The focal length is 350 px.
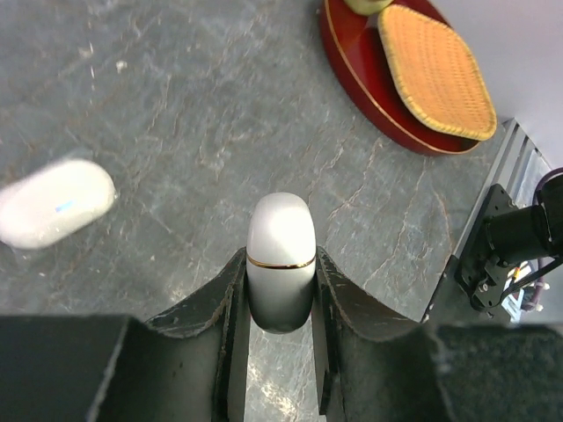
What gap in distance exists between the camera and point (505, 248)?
1.354ft

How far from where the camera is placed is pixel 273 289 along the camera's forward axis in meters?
0.109

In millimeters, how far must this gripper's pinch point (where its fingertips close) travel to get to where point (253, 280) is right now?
39

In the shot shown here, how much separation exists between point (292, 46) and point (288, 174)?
16.1 cm

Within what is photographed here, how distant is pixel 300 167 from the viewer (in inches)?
12.98

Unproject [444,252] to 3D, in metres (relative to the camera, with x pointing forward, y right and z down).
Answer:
(0.400, 0.184, 0.047)

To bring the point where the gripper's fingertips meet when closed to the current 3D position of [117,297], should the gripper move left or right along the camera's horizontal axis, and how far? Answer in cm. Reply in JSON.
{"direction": "left", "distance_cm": 10.6}

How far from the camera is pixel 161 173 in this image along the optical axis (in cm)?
25.8

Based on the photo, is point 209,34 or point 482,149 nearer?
point 209,34

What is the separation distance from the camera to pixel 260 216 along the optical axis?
0.383 feet

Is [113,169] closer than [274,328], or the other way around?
[274,328]

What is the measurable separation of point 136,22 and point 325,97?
7.69 inches

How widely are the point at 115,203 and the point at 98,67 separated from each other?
0.110 meters

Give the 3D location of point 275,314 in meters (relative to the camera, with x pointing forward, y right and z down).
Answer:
(0.112, -0.004, 0.033)

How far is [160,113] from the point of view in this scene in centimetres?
27.3

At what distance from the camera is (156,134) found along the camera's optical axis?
266 millimetres

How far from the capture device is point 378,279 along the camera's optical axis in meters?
0.335

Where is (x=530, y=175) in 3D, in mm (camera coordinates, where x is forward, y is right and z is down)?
(582, 417, -63)

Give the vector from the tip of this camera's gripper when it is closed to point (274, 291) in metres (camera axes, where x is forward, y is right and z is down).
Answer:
(-0.040, -0.002, 0.006)

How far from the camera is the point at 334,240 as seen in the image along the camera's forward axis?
0.322 metres

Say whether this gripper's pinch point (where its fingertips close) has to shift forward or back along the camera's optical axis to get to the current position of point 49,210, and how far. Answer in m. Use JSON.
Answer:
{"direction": "forward", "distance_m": 0.044}

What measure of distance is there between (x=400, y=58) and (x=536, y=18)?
25.9 cm

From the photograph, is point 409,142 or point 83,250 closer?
point 83,250

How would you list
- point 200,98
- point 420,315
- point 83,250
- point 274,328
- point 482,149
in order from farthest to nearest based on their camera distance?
point 482,149, point 420,315, point 200,98, point 83,250, point 274,328

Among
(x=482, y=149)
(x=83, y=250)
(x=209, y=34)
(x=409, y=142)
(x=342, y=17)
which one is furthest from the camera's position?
(x=482, y=149)

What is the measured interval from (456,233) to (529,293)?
149 millimetres

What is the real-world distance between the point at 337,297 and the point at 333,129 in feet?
0.989
